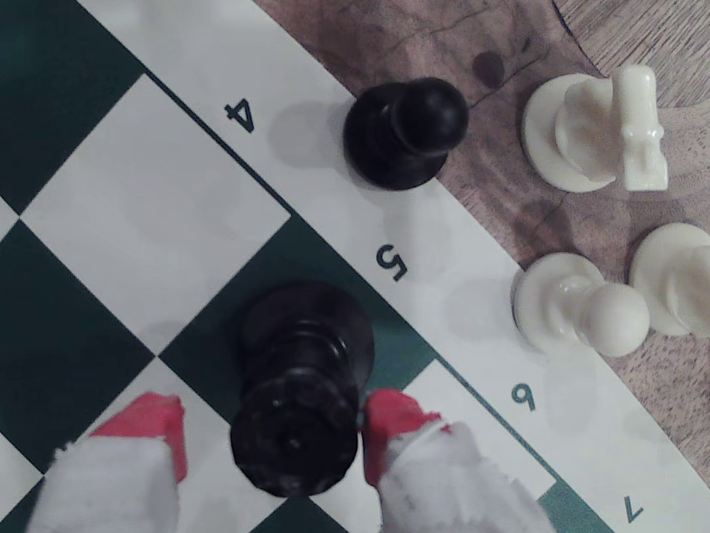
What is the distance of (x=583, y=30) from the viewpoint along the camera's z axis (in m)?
0.142

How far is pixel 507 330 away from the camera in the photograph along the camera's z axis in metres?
0.148

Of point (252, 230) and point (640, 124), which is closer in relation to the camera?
point (640, 124)

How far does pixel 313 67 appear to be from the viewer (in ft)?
0.460

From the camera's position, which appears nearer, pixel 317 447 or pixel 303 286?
pixel 317 447

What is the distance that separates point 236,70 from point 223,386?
5.9 centimetres

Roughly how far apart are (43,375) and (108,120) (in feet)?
0.170

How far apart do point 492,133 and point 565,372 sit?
0.157 ft

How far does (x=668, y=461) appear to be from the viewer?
0.502 ft

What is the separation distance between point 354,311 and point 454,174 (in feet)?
0.101

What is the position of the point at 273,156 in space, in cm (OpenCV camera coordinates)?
(-1.4, -2.0, 14.2)

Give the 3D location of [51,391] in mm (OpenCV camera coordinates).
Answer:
(-59, 25, 148)

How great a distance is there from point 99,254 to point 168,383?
2.8cm

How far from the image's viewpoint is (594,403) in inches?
5.94

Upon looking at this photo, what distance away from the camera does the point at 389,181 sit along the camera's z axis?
139 millimetres

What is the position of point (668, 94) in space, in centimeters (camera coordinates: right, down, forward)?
(6.3, -3.4, 14.4)

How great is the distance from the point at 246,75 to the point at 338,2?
0.022 meters

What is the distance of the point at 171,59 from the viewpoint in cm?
13.9

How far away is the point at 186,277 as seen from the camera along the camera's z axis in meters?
0.145

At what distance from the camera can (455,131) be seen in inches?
4.52
